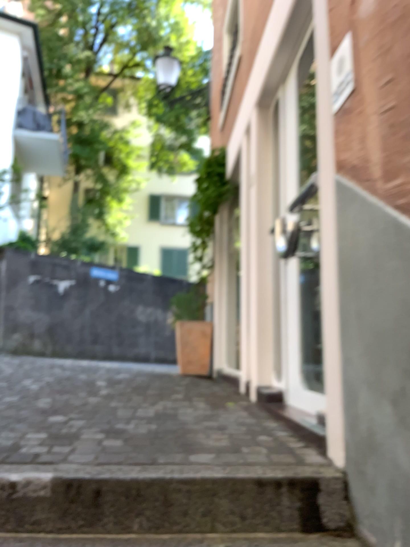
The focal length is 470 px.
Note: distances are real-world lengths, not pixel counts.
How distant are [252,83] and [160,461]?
2713 mm

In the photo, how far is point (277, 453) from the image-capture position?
5.47 feet

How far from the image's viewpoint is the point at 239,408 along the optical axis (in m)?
2.56

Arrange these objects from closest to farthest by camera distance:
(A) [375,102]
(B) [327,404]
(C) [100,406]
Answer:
(A) [375,102]
(B) [327,404]
(C) [100,406]

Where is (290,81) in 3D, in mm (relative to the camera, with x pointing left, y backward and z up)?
(-488, -2695, 1101)

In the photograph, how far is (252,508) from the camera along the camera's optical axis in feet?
4.66

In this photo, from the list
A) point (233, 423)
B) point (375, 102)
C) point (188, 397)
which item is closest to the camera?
point (375, 102)

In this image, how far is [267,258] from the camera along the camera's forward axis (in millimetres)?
3049

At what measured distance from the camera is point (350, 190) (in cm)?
150

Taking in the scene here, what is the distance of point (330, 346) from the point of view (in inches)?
63.6

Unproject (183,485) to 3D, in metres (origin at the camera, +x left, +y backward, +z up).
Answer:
(0.07, -1.42, -0.65)

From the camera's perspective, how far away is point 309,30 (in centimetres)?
236

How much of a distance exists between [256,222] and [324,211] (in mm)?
1514

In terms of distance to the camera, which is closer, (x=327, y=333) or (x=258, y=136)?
(x=327, y=333)

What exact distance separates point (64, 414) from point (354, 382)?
4.79ft

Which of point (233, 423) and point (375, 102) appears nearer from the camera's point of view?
point (375, 102)

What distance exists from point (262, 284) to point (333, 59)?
1.61m

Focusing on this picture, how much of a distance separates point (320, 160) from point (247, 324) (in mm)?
1609

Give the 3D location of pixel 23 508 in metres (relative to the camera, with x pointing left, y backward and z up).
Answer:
(0.54, -1.38, -0.70)

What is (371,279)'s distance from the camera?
1.32 m

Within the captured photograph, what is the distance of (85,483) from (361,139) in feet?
4.42

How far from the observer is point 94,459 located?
1.55m

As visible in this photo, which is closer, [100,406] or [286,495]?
[286,495]
